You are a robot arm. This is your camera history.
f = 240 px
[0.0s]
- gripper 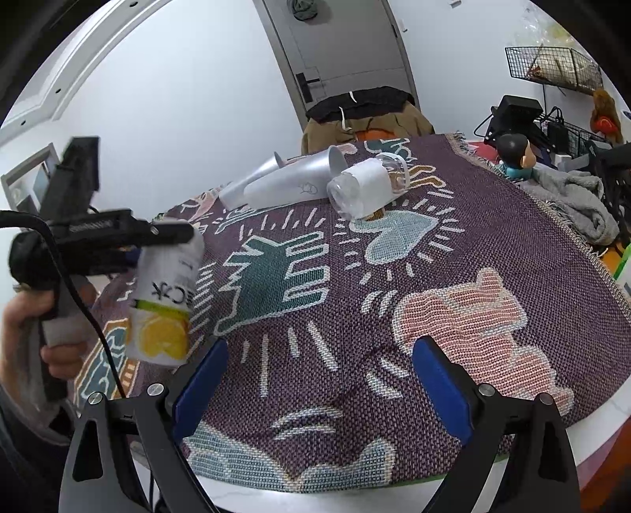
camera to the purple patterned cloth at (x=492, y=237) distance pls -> 20.6 centimeters
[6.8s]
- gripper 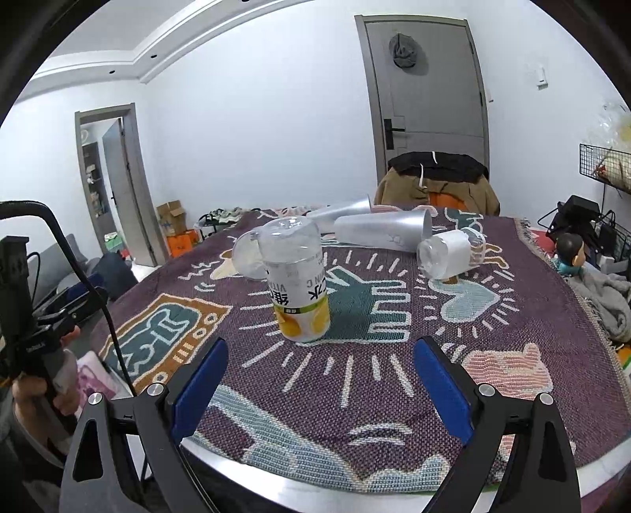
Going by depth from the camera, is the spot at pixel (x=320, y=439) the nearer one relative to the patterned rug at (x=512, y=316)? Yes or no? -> yes
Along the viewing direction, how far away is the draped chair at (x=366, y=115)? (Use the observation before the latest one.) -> 89.3 centimeters
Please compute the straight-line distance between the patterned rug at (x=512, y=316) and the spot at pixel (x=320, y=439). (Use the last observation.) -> 26.7 centimeters
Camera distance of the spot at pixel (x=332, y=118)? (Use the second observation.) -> 153.3 centimeters
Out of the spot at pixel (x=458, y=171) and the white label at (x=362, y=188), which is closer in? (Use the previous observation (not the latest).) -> the white label at (x=362, y=188)
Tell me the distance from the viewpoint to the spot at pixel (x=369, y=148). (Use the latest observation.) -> 158.1 centimeters
